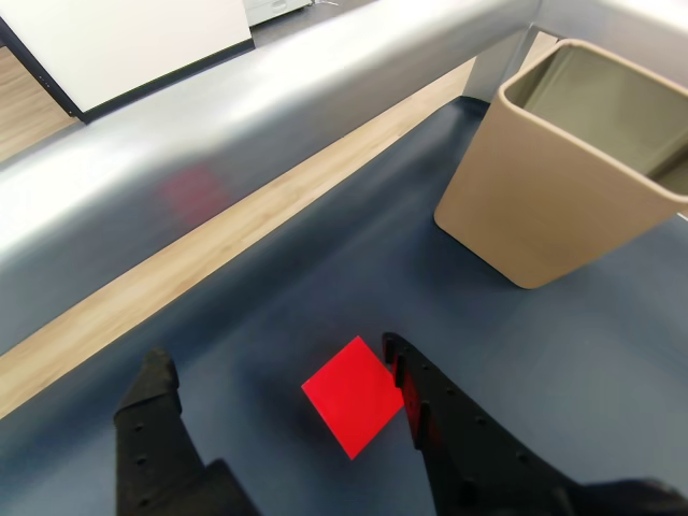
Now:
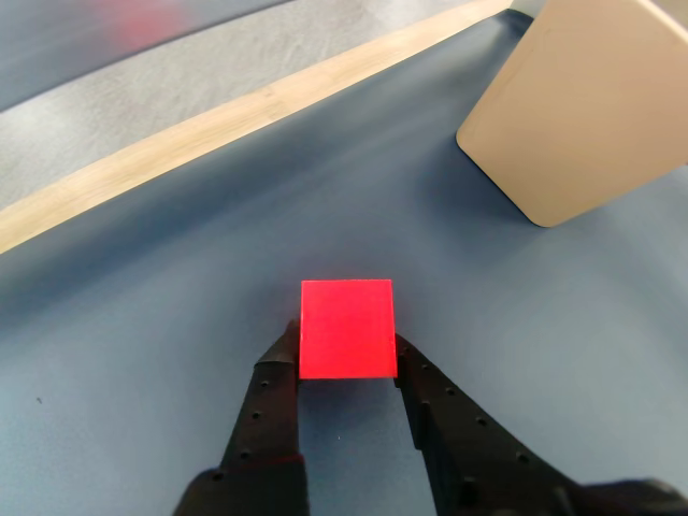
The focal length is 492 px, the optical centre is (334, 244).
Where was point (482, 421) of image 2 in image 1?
on the gripper
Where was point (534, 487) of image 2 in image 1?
on the gripper
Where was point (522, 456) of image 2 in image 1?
on the gripper
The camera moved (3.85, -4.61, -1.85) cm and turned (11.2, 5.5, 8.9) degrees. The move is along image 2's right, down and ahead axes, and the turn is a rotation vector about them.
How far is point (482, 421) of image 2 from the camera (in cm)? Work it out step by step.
In image 1: it moves with the camera, so can't triangulate
Estimated depth ≈ 9.3 cm
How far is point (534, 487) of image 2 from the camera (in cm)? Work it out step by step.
In image 1: it moves with the camera, so can't triangulate
Estimated depth ≈ 6.8 cm
